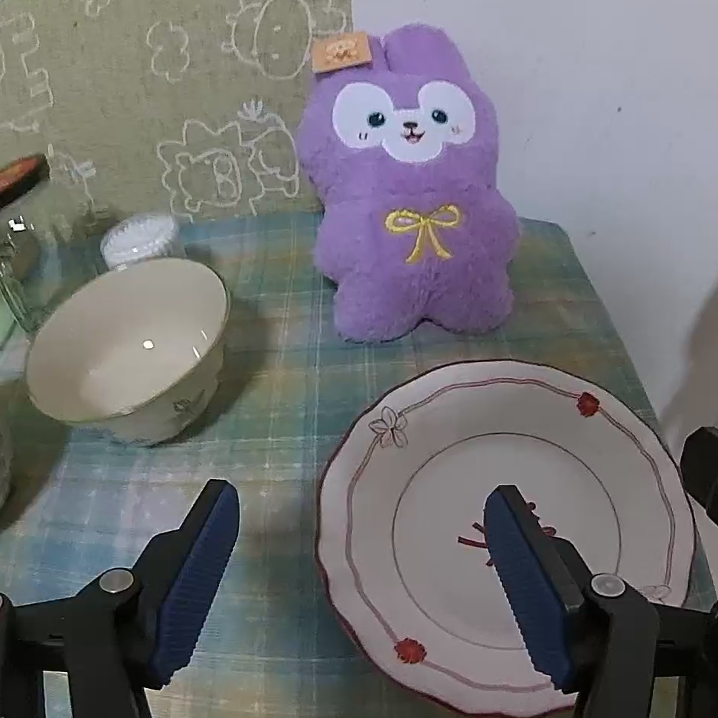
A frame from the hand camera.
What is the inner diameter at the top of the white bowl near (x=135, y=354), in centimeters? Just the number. 11
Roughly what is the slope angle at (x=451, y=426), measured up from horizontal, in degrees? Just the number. 45
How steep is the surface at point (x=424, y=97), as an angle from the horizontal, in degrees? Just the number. 31
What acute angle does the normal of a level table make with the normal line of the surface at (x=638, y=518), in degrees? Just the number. 46
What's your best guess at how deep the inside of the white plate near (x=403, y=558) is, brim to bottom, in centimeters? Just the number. 3
